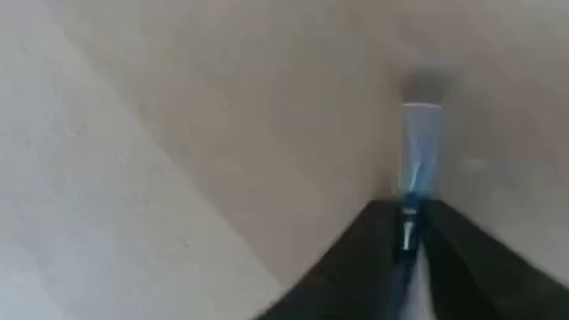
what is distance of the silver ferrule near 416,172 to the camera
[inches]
Depth: 3.2 in.

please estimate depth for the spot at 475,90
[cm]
Estimated at 7.4 cm.

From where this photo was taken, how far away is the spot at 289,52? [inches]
About 3.0 in from the camera.

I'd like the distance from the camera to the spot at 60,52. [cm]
8.5 cm from the camera.

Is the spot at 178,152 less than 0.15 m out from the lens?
yes

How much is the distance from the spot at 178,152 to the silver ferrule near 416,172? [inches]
It's about 1.5 in.

